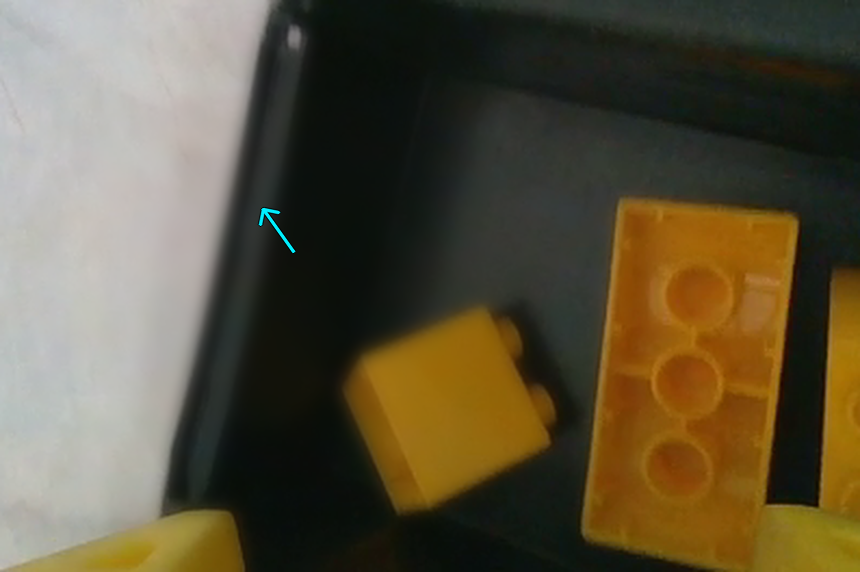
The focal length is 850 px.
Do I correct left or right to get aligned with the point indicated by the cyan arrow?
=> Pretty sure it's left.
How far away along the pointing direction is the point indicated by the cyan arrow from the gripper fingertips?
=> 8.4cm in the pointing direction.
